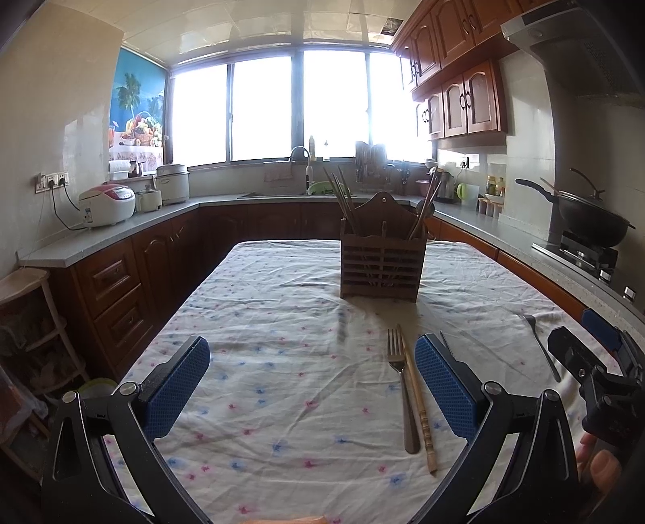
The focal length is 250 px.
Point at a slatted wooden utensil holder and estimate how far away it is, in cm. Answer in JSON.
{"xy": [381, 264], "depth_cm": 40.9}
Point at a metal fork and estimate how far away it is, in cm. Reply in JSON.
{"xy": [395, 344], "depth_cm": 31.1}
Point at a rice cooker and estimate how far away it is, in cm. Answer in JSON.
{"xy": [106, 204], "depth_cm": 89.6}
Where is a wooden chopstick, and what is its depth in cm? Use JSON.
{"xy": [417, 395], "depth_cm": 22.4}
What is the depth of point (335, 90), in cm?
190.4
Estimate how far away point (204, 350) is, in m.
0.10
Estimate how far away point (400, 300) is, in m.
0.43
